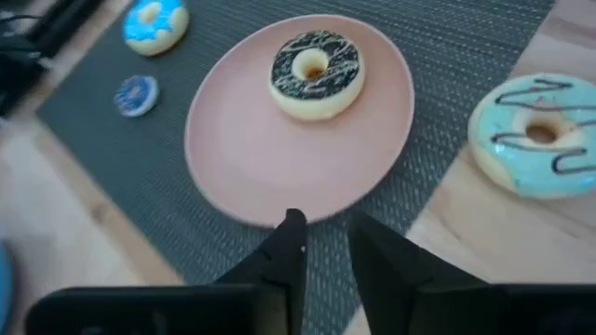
Input: Is the light blue donut @ (140,32) supposed to come closer to the camera or go farther from the camera to get to the small teal donut @ (545,101)?
A) closer
B) farther
Output: A)
Input: Is it left or right that the light blue donut @ (140,32) needs to move in order to be horizontally centred in the image?
A) right
B) left
Output: A)
Input: Going sideways, which direction moves the gripper away from the small teal donut @ (545,101): right or left?
A) left
B) right
Output: A)
Input: In the image, to move the light blue donut @ (140,32) to the small teal donut @ (545,101), is the direction down or up?
A) up
B) down
Output: B)
